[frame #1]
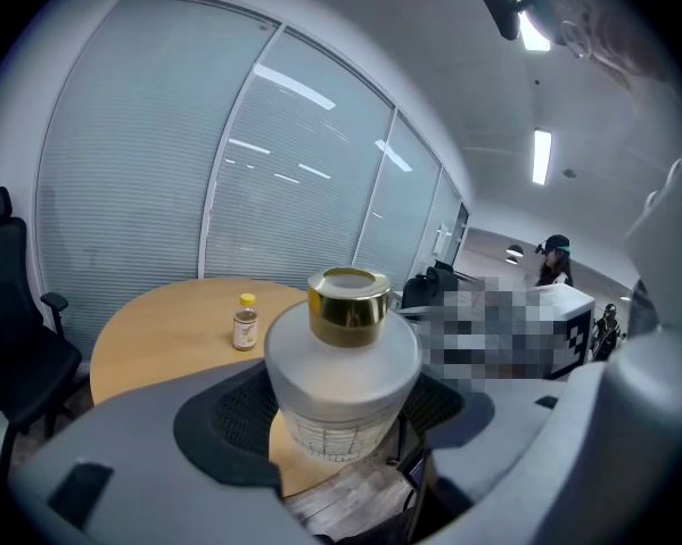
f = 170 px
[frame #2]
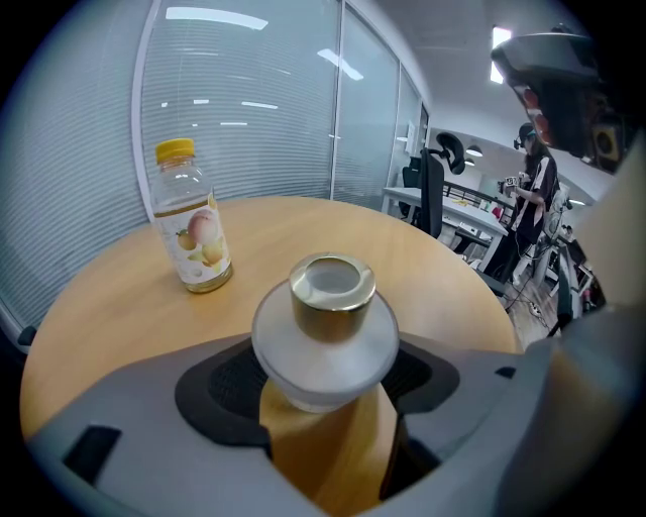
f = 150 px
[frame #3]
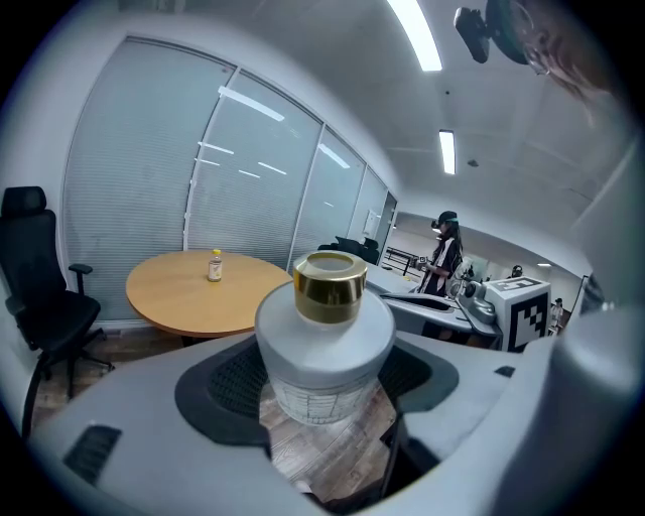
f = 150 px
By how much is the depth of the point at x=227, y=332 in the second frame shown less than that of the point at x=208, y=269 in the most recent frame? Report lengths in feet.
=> 2.3 ft
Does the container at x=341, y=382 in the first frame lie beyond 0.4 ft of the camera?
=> no
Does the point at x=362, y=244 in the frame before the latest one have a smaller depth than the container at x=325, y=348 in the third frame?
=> no
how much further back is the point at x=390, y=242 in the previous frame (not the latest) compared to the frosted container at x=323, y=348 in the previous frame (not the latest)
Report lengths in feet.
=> 0.8 ft
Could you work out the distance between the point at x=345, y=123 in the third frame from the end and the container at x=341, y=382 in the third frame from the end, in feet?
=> 4.7 ft
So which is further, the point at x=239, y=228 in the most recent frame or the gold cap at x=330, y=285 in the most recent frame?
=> the point at x=239, y=228 in the most recent frame
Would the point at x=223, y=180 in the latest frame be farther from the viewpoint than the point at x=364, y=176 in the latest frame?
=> no
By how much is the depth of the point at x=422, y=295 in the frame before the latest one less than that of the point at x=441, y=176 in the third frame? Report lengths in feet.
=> 9.2 ft
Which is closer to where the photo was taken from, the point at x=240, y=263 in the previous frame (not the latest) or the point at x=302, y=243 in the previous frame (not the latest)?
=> the point at x=240, y=263 in the previous frame (not the latest)
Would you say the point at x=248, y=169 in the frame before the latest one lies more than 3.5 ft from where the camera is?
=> no
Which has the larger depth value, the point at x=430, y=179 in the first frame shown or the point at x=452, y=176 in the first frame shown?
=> the point at x=452, y=176 in the first frame shown
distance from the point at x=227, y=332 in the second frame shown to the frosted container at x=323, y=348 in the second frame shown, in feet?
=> 0.4 ft
